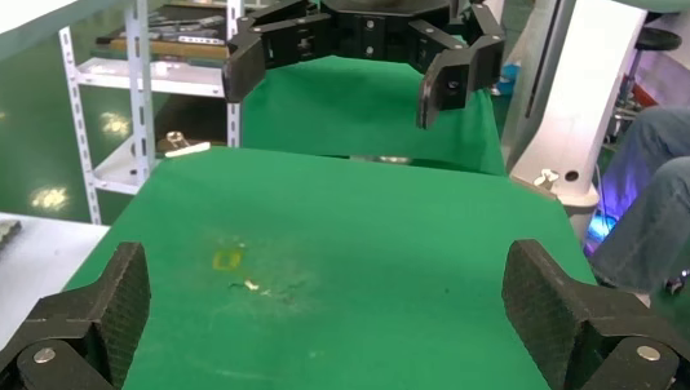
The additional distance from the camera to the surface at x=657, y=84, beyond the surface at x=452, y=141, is 176 cm.
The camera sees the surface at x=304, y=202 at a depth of 72 cm.
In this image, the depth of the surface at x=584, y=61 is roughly 162 cm.
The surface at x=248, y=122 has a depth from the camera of 123 cm.
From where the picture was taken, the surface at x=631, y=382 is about 10 cm away.
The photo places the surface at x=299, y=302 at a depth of 56 cm.
